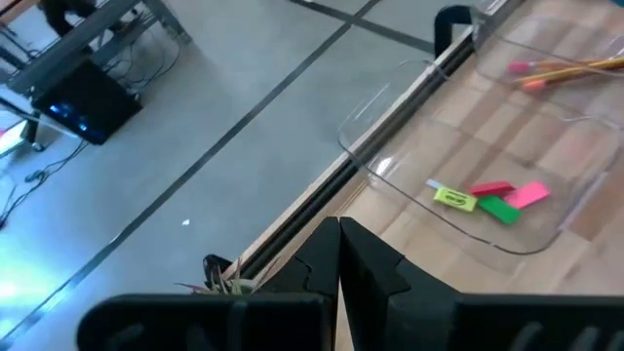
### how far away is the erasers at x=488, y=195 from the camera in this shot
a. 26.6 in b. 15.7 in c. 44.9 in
b

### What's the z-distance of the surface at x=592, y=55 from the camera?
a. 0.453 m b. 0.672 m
a

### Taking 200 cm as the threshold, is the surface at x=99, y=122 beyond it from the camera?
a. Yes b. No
a

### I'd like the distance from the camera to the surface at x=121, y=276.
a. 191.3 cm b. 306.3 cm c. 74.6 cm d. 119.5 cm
a

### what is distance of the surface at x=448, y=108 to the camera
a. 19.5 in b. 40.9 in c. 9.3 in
a

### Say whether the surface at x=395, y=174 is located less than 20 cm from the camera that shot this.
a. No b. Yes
a

